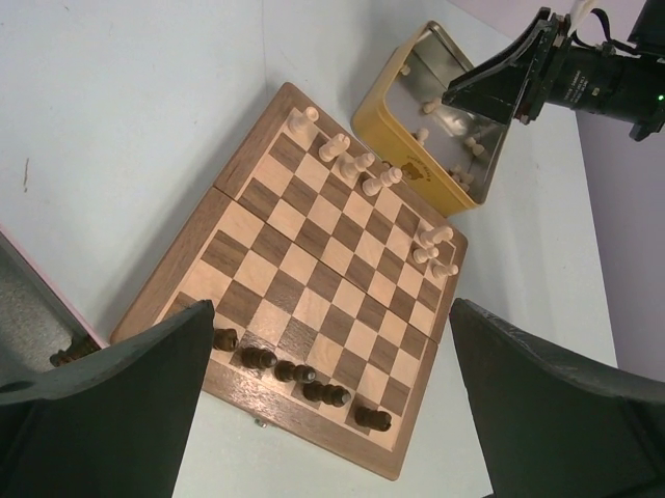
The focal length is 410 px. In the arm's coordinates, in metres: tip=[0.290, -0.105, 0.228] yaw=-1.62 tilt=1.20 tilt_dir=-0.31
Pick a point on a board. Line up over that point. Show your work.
Board: at (301, 259)
Going straight down, the gripper lands at: (187, 328)
Gap right in the picture ≈ 0.090 m
Gap up in the picture ≈ 0.062 m
Picture right, in the arm's axes = (cos(yaw), sin(yaw)) = (cos(-1.62), sin(-1.62)) = (-0.049, -0.999)
Picture up, in the arm's axes = (-sin(yaw), cos(yaw)) = (0.999, -0.049)
Move = gap right × picture right + gap up × picture up = 0.090 × (-0.049, -0.999) + 0.062 × (0.999, -0.049) = (0.058, -0.093) m
Target = tip + move = (0.290, -0.105) + (0.058, -0.093) = (0.348, -0.198) m
Distance to move = √(0.058² + (-0.093)²) = 0.110 m
Already lined up (within 0.02 m)? 0.110 ≥ 0.02, so no
